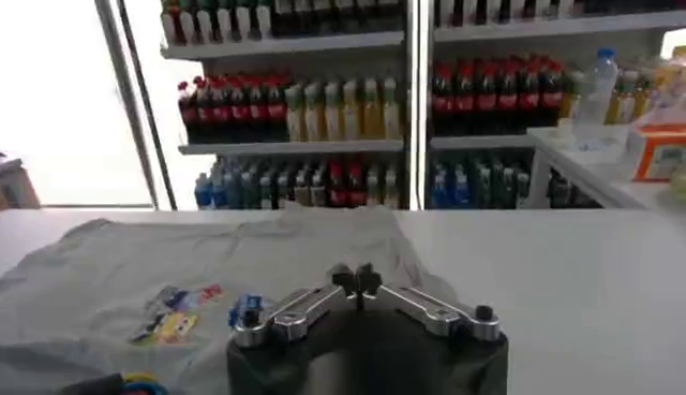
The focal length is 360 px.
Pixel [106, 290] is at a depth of 0.44 meters.
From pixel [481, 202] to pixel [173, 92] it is 1.74 meters.
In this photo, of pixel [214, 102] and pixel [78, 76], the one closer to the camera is pixel [214, 102].
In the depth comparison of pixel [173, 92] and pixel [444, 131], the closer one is pixel [444, 131].
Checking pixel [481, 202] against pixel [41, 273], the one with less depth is pixel [41, 273].
